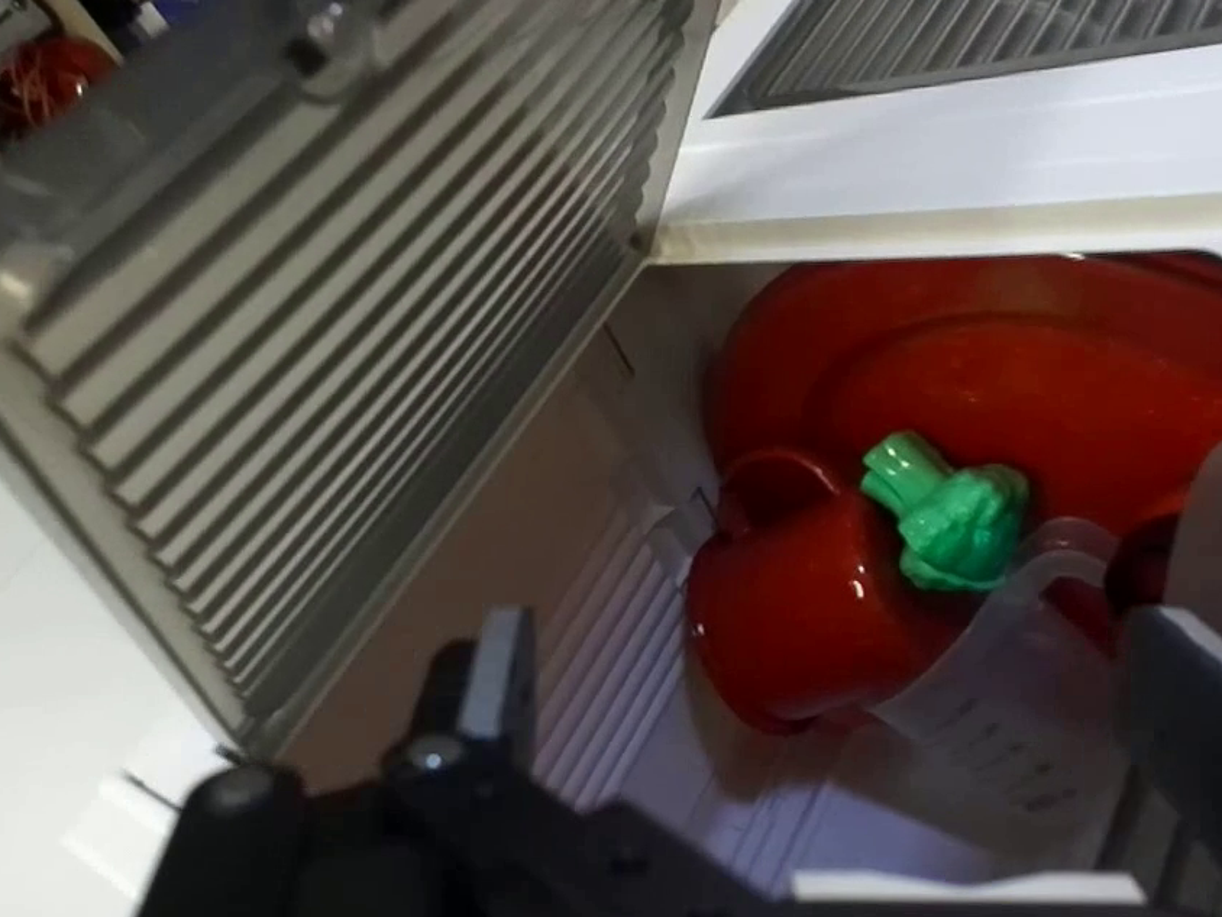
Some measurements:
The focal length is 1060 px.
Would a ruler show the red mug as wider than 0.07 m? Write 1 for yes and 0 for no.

1

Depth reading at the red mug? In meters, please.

0.399 m

